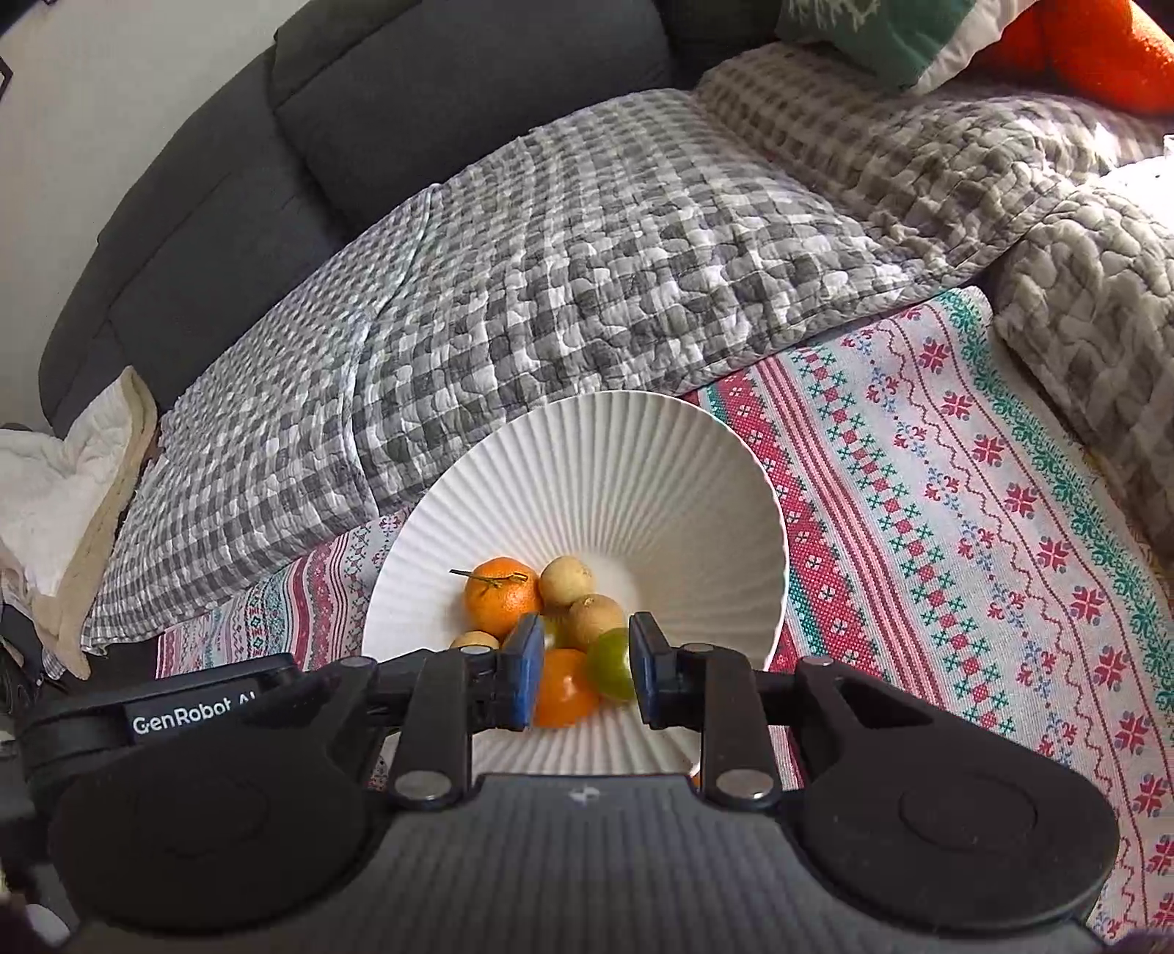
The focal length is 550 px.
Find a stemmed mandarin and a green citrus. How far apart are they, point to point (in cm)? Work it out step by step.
Stemmed mandarin: pixel (503, 595), depth ≈ 24.2 cm
Green citrus: pixel (613, 665), depth ≈ 19.1 cm
Gap across the image ≈ 5.0 cm
Depth gap = 24.2 - 19.1 = 5.1 cm
Distance = sqrt(gap across the image^2 + depth gap^2) = sqrt(5.0^2 + 5.1^2) = 7.1 cm
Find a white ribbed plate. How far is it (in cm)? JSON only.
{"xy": [624, 441], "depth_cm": 26.1}
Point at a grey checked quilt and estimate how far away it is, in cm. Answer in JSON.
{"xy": [588, 257], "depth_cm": 31.8}
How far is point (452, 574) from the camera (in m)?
0.280
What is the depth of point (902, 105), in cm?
25.8
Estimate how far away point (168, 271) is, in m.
0.723
